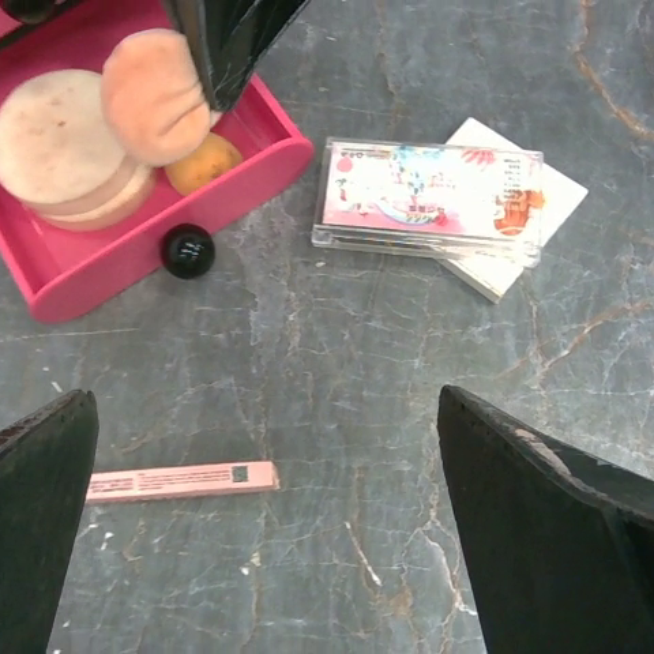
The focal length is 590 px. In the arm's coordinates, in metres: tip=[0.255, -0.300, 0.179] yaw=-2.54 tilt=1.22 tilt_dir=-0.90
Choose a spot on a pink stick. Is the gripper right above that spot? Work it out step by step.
Pink stick: pixel (184, 480)
Spot straight below the gripper: (322, 466)
Offset right in the image ≈ -0.066 m
Offset up in the image ≈ -0.007 m
Image right, in the arm's axes = (cos(yaw), sin(yaw)) = (cos(-2.54), sin(-2.54)) = (-0.824, -0.566)
Image up, in the arm's axes = (-sin(yaw), cos(yaw)) = (0.566, -0.824)
Move = offset right × image right + offset up × image up = -0.066 × (-0.824, -0.566) + (-0.007) × (0.566, -0.824) = (0.050, 0.043) m
Target = tip + move = (0.255, -0.300) + (0.050, 0.043) = (0.305, -0.257) m
Distance to move = √(0.050² + 0.043²) = 0.066 m
Lined up (within 0.02 m)? 0.066 ≥ 0.02, so no
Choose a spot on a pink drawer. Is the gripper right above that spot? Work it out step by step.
Pink drawer: pixel (83, 266)
Spot straight below the gripper: (322, 466)
Offset right in the image ≈ -0.114 m
Offset up in the image ≈ 0.098 m
Image right, in the arm's axes = (cos(yaw), sin(yaw)) = (cos(-2.54), sin(-2.54)) = (-0.824, -0.566)
Image up, in the arm's axes = (-sin(yaw), cos(yaw)) = (0.566, -0.824)
Move = offset right × image right + offset up × image up = -0.114 × (-0.824, -0.566) + 0.098 × (0.566, -0.824) = (0.149, -0.016) m
Target = tip + move = (0.255, -0.300) + (0.149, -0.016) = (0.404, -0.316) m
Distance to move = √(0.149² + (-0.016)²) = 0.150 m
Lined up (within 0.02 m)? 0.150 ≥ 0.02, so no
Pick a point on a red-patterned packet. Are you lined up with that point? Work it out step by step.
Red-patterned packet: pixel (429, 200)
Spot straight below the gripper: (322, 466)
Offset right in the image ≈ 0.063 m
Offset up in the image ≈ 0.133 m
Image right, in the arm's axes = (cos(yaw), sin(yaw)) = (cos(-2.54), sin(-2.54)) = (-0.824, -0.566)
Image up, in the arm's axes = (-sin(yaw), cos(yaw)) = (0.566, -0.824)
Move = offset right × image right + offset up × image up = 0.063 × (-0.824, -0.566) + 0.133 × (0.566, -0.824) = (0.023, -0.145) m
Target = tip + move = (0.255, -0.300) + (0.023, -0.145) = (0.278, -0.445) m
Distance to move = √(0.023² + (-0.145)²) = 0.147 m
Lined up (within 0.02 m)? 0.147 ≥ 0.02, so no
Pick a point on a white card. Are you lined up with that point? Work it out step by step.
White card: pixel (562, 203)
Spot straight below the gripper: (322, 466)
Offset right in the image ≈ 0.134 m
Offset up in the image ≈ 0.135 m
Image right, in the arm's axes = (cos(yaw), sin(yaw)) = (cos(-2.54), sin(-2.54)) = (-0.824, -0.566)
Image up, in the arm's axes = (-sin(yaw), cos(yaw)) = (0.566, -0.824)
Move = offset right × image right + offset up × image up = 0.134 × (-0.824, -0.566) + 0.135 × (0.566, -0.824) = (-0.034, -0.187) m
Target = tip + move = (0.255, -0.300) + (-0.034, -0.187) = (0.221, -0.487) m
Distance to move = √((-0.034)² + (-0.187)²) = 0.190 m
Lined up (within 0.02 m)? 0.190 ≥ 0.02, so no
